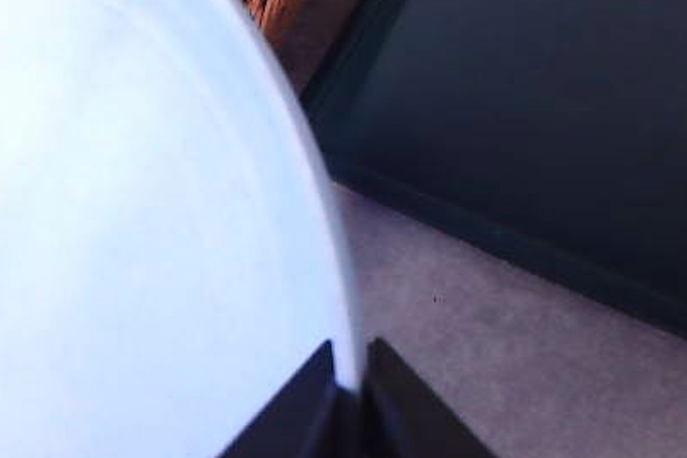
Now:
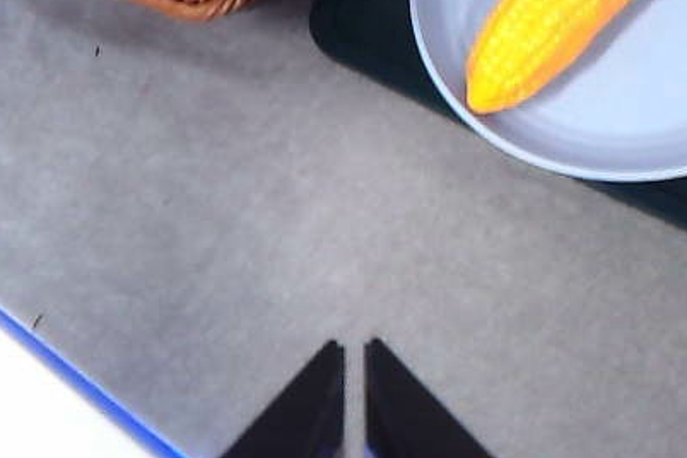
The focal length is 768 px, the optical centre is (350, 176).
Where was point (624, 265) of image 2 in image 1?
[632, 385]
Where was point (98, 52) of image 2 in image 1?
hidden
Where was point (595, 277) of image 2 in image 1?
[601, 399]
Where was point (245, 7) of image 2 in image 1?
hidden
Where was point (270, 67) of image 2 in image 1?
hidden
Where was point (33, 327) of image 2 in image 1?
out of view
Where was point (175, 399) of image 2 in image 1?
out of view
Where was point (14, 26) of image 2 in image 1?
out of view
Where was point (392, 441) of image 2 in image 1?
on the gripper
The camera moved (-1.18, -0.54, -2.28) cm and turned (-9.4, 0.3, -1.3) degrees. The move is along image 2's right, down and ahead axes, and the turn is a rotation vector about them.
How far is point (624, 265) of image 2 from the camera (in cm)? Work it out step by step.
Same point in image 1: (632, 385)
Lens distortion: small
Without the rotation = (632, 385) rotated by (9.4, -0.3, 1.3) degrees = (616, 260)
Disparity in x = 616 - 624 = -8 px, too small to triangulate
Depth ≈ 33.3 cm
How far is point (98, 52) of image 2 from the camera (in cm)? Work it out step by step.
Same point in image 1: hidden, so can't triangulate
Depth ≈ 46.3 cm
